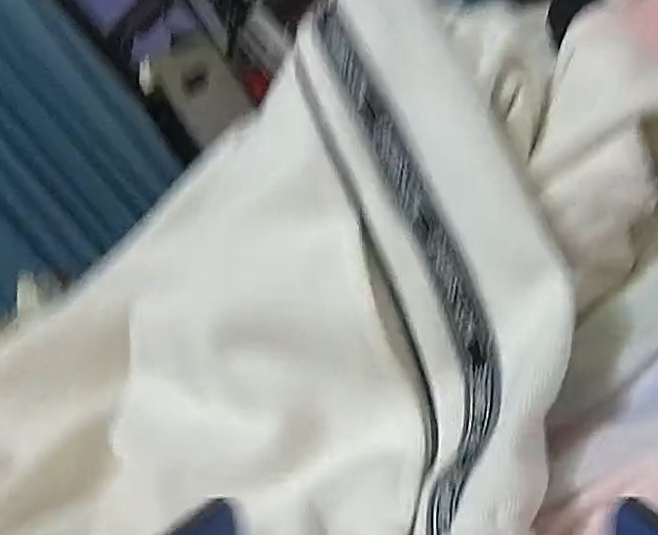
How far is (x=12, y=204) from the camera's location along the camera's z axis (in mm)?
2152

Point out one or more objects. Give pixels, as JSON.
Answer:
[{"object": "white garment", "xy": [314, 318]}]

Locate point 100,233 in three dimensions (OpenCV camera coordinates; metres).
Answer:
(-0.690, -0.112, 2.125)

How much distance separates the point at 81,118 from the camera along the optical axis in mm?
1965

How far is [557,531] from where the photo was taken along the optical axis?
212mm

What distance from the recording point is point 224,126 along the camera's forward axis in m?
1.204

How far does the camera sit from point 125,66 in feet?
6.948

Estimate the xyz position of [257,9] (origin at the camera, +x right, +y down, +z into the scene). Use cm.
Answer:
(-15.8, -54.0, 145.9)

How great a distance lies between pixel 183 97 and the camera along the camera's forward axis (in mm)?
1117

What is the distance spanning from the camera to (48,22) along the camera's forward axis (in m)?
1.868

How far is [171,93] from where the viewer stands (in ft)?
3.592
